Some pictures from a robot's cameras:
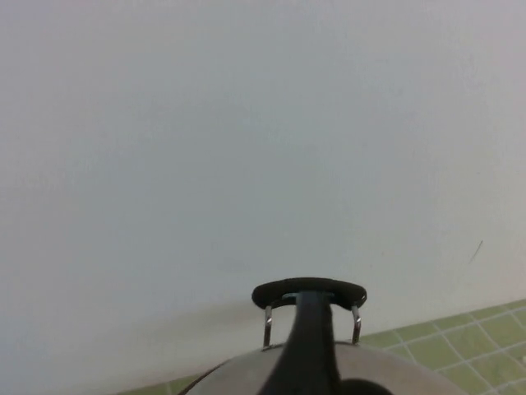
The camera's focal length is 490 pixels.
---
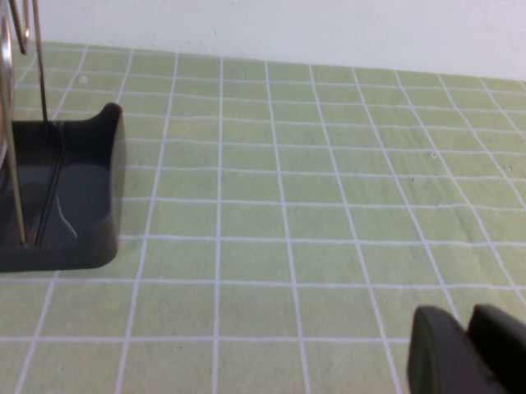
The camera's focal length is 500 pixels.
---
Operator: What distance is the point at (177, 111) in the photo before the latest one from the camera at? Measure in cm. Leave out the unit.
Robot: 35.0
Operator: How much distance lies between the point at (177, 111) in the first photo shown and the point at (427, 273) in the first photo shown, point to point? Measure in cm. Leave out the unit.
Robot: 33.4
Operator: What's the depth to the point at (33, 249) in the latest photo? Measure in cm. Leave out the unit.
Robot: 31.2
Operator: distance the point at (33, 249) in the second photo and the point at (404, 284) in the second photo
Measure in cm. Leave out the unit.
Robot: 24.6
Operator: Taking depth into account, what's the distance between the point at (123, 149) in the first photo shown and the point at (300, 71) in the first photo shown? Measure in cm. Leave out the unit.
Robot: 14.1
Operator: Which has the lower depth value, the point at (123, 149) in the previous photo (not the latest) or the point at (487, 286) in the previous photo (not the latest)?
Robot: point at (123, 149) in the previous photo (not the latest)
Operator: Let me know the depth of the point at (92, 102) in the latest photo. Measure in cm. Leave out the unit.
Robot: 48.8
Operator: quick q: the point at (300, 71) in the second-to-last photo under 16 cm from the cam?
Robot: No
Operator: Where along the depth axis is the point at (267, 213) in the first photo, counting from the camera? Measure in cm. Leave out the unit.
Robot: 42.6
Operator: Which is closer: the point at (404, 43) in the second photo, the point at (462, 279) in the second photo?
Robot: point at (462, 279) in the second photo
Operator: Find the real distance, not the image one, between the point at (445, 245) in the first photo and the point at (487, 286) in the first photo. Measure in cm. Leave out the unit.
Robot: 10.9
